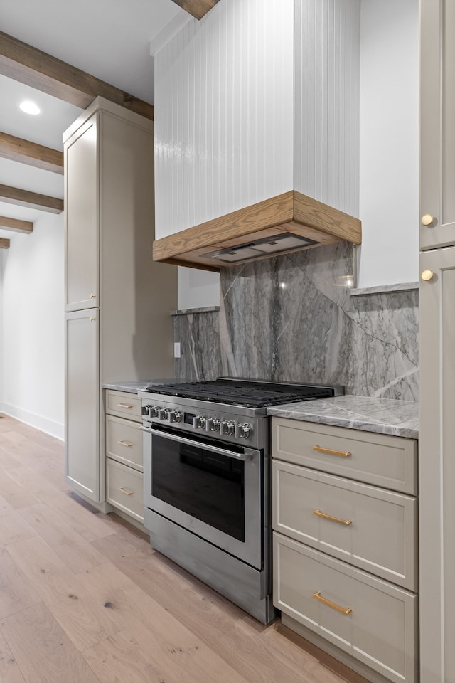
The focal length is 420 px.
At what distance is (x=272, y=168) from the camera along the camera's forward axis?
5.90ft

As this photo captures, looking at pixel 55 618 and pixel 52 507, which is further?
pixel 52 507

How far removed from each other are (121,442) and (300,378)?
1.20 m

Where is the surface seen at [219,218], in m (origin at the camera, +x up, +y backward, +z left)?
(0.60, -2.04, 0.04)

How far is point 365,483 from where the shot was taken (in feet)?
4.45

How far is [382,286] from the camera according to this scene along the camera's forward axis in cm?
193

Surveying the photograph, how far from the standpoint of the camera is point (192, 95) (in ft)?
7.24

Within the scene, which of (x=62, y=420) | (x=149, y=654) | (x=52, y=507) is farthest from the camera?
(x=62, y=420)

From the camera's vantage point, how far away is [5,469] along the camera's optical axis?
3809 mm

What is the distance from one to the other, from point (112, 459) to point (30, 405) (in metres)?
3.62

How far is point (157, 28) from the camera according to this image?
2.36 meters

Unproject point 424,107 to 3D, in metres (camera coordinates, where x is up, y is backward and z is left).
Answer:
(0.68, -1.22, -0.58)

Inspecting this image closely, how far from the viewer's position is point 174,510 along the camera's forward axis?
6.88 ft

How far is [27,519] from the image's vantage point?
109 inches

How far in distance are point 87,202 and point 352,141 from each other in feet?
5.93

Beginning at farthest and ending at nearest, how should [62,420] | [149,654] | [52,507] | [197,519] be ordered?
[62,420]
[52,507]
[197,519]
[149,654]

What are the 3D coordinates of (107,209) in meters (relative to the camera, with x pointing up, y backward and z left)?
(0.89, -2.81, 0.81)

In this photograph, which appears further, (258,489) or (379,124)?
(379,124)

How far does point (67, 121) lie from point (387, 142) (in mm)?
2515

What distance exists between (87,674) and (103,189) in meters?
2.58

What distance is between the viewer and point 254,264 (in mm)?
2549

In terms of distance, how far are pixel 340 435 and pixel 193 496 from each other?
0.88 metres

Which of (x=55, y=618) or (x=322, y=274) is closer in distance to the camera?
(x=55, y=618)
